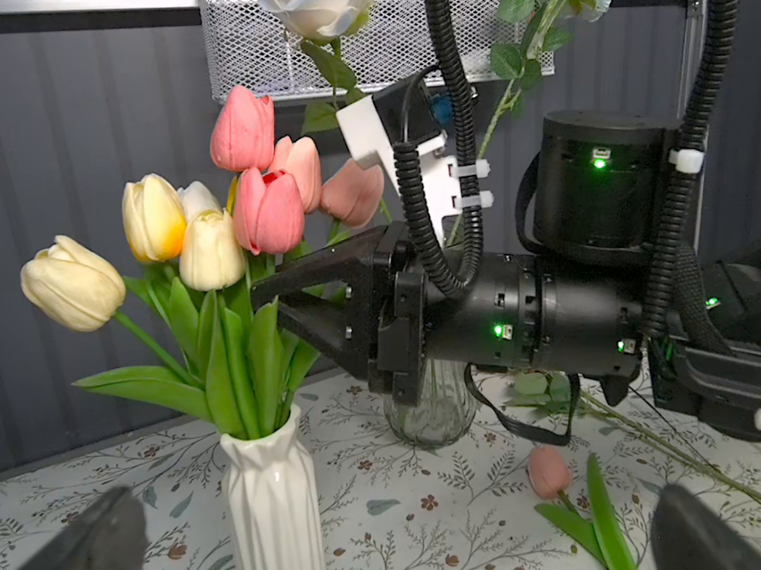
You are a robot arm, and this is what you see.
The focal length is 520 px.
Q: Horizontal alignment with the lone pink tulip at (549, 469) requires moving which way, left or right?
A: right
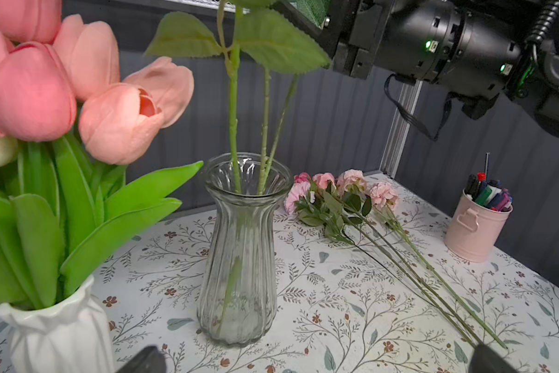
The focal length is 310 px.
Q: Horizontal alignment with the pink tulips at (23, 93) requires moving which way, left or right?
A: left
